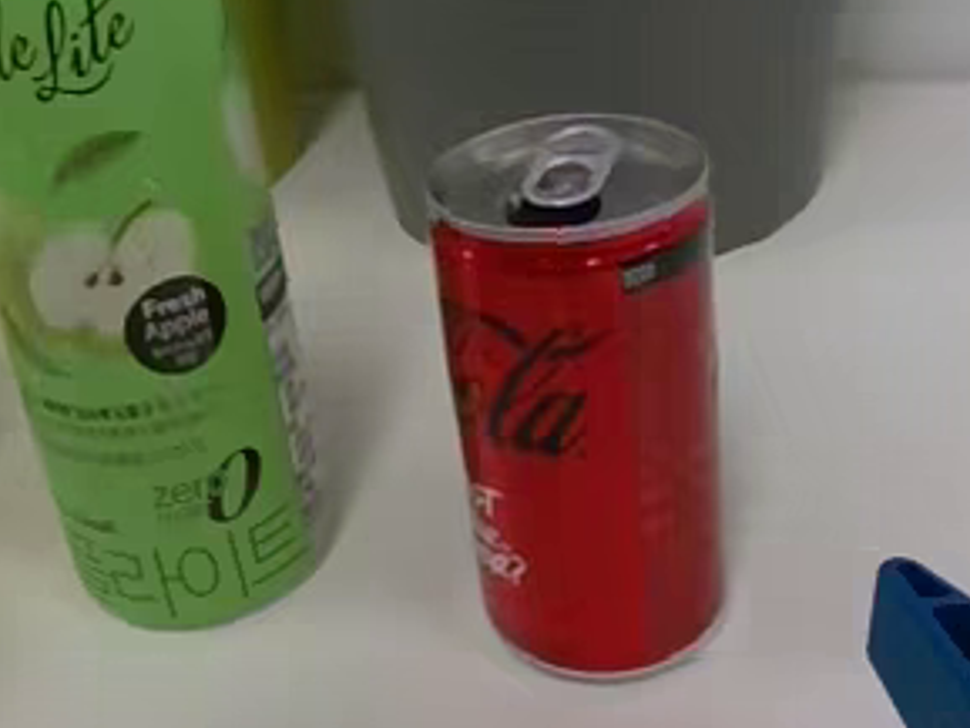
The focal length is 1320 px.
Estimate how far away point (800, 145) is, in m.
0.429
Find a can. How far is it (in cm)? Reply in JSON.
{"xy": [578, 313], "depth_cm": 22.8}
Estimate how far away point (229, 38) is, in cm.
26.4
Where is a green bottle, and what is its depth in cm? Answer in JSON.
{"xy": [75, 31], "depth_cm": 23.9}
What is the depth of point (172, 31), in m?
0.247
